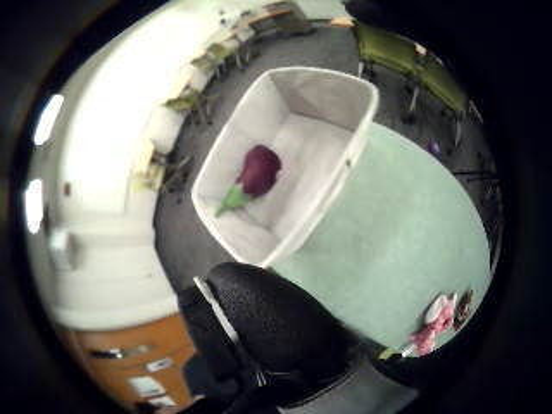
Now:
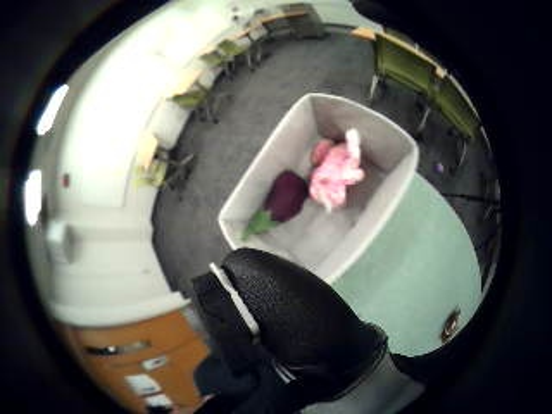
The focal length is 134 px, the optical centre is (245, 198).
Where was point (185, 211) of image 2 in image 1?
[184, 212]
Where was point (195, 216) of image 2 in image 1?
[194, 217]
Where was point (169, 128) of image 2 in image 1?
[166, 133]
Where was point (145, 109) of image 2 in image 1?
[141, 115]
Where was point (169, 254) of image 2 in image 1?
[171, 257]
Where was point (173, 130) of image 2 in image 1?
[169, 134]
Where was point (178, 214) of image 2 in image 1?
[178, 217]
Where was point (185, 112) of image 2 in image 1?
[180, 117]
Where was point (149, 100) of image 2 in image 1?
[144, 107]
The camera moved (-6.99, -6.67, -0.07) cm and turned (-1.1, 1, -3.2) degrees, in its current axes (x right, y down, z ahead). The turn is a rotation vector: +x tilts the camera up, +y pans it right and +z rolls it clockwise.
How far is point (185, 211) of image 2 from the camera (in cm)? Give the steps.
Match in image 1: (184, 212)
Lens distortion: small
With the camera's turn undone = (184, 212) rotated by (1.1, -1, 3.2) degrees = (181, 206)
Parallax in y = 206 - 211 = -5 px, too small to triangulate
Estimated depth ~ 202.0 cm
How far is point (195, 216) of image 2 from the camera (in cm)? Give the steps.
Match in image 1: (194, 217)
Lens distortion: small
With the camera's turn undone = (194, 217) rotated by (1.1, -1, 3.2) degrees = (191, 212)
Parallax in x = 191 - 195 = -4 px, too small to triangulate
Estimated depth ~ 185.1 cm
